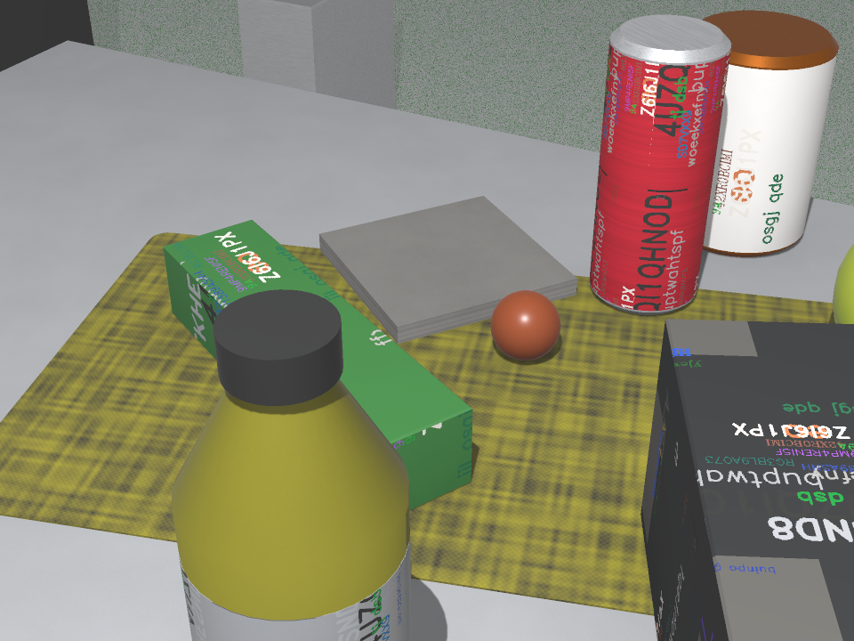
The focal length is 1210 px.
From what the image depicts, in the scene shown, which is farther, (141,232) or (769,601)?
(141,232)

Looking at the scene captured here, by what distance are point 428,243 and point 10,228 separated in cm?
23.2

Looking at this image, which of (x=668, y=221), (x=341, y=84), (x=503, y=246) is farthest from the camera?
(x=341, y=84)

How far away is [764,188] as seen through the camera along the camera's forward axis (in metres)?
0.609

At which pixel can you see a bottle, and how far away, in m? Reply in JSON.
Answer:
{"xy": [291, 490], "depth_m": 0.285}

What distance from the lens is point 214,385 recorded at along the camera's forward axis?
0.541 meters

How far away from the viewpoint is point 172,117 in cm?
78.6

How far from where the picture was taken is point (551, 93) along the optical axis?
277.7cm

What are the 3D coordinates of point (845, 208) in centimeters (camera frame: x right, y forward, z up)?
(23.5, 68.1, 6.3)

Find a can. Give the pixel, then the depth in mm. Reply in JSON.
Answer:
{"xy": [656, 160], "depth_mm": 539}

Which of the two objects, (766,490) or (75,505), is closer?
(766,490)

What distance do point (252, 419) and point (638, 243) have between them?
31.7 centimetres

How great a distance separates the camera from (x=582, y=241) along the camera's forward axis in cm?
65.0

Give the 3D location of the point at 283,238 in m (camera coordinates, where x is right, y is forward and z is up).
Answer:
(-0.078, 0.654, 0.044)

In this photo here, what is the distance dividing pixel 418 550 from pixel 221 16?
116.27 inches

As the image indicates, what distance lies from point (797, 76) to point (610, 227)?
0.116m

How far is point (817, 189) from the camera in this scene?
2.379 meters

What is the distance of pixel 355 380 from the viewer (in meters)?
0.479

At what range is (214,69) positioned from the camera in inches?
114.30
